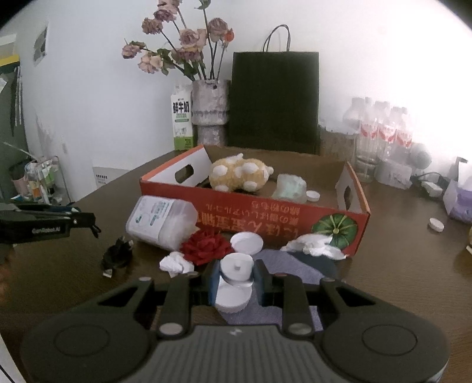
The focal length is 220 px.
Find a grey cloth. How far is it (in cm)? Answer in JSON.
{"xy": [283, 265], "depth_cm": 22.3}
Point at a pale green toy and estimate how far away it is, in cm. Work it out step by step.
Location: (291, 185)
Edges: (276, 185), (306, 190)
Size in pixels = √((306 - 276)² + (190 - 185)²) = 30 px
True size ≈ 5.0 cm
Depth = focal length · true size / size in pixels = 220 · 5.0 / 30 = 36.7 cm
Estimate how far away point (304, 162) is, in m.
0.443
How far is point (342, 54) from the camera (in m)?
0.480
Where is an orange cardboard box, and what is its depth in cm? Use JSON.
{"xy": [295, 218], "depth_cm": 26.1}
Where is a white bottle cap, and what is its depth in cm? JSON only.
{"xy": [237, 266], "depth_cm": 14.4}
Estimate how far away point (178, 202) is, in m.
0.276
